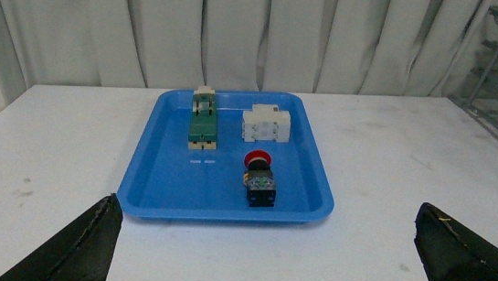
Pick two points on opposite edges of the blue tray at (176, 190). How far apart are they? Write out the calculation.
Real span ≈ 25.8 cm
Edge pixels: (134, 154), (320, 158)
Span in the image = sqrt((320 - 134)^2 + (158 - 154)^2) = 186 px
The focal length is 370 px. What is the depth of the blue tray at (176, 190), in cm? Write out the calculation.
Depth = focal length * real span / span in the image = 370 * 25.8 / 186 = 51.3 cm
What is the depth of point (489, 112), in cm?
66.3
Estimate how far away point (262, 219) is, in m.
0.41
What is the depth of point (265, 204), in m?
0.46
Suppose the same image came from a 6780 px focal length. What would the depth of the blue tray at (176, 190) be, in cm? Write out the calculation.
Depth = focal length * real span / span in the image = 6780 * 25.8 / 186 = 940.5 cm
